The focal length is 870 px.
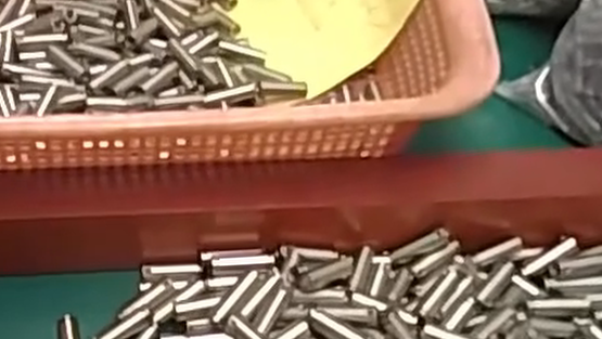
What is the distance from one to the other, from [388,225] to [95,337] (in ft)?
0.415

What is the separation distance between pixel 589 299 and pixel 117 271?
19.2cm

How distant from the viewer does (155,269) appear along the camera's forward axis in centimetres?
35.3

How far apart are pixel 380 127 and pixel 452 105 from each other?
0.032 metres

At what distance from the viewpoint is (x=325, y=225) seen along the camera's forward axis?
1.189 feet

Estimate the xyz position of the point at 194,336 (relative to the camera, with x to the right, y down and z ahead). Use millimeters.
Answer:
(-41, 63, 332)

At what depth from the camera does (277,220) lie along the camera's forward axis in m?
0.359

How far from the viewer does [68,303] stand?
337 millimetres

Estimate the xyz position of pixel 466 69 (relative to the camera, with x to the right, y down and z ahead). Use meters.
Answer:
(0.066, -0.041, 0.362)

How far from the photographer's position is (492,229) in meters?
0.383

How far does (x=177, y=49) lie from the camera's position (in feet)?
1.393

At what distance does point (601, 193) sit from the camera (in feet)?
1.229

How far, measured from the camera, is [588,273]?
38.2 centimetres

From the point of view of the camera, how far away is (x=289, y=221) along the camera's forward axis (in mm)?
361

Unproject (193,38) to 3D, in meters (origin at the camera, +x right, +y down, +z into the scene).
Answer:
(-0.054, -0.067, 0.435)

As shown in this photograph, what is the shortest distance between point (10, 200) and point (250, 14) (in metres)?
0.194
